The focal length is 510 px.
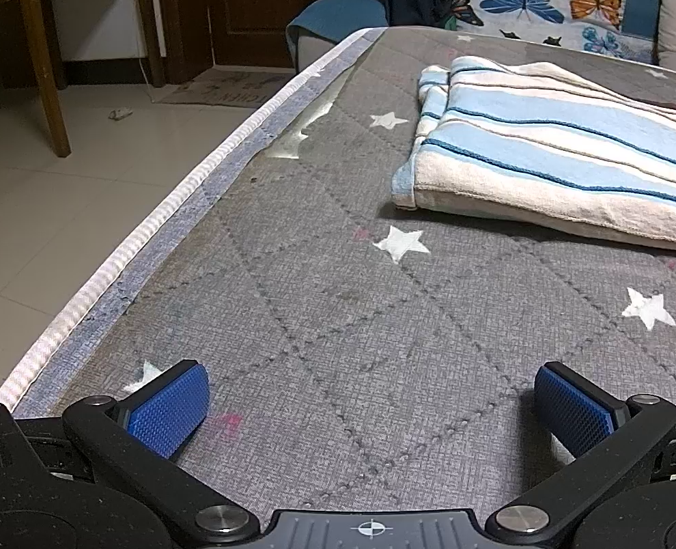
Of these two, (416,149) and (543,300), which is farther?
(416,149)

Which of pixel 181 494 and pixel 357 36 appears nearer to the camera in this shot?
pixel 181 494

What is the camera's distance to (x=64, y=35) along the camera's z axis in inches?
91.02

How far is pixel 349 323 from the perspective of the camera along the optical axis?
18.5 centimetres

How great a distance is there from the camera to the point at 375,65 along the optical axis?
407 mm

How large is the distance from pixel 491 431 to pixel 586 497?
0.085m

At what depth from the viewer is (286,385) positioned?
16.5 cm

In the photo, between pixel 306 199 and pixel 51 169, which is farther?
pixel 51 169

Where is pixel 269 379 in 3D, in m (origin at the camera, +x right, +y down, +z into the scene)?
(-0.023, 0.035, 0.167)

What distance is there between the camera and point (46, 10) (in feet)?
7.203

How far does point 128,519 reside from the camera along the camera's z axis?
0.059m

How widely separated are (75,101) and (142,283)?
2580 mm

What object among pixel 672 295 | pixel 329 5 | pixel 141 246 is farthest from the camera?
pixel 329 5

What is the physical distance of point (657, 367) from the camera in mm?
158

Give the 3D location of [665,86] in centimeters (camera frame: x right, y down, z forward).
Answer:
(31.9, -18.2, 39.9)

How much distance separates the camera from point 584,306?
0.606ft

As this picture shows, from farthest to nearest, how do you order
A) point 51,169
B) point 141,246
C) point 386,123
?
point 51,169 > point 386,123 > point 141,246

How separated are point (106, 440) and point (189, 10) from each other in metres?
2.571

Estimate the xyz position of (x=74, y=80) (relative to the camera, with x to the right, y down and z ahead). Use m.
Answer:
(-1.520, -1.078, 2.477)

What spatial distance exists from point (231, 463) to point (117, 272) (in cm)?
11.1

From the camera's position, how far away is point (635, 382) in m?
0.155

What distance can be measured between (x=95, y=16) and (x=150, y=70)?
1.528 feet

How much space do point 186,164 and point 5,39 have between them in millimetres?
1948
